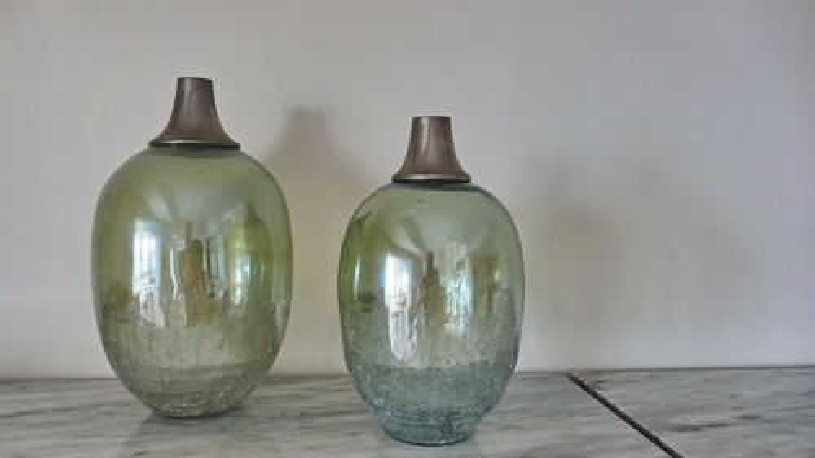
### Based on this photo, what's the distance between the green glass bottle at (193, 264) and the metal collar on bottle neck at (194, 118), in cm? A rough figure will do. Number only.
16

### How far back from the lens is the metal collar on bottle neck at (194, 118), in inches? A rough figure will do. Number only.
47

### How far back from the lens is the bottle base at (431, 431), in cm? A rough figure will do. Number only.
113

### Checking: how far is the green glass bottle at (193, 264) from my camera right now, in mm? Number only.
1158

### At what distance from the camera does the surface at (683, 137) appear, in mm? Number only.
1452

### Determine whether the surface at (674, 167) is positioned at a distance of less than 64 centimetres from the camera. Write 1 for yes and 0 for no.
0

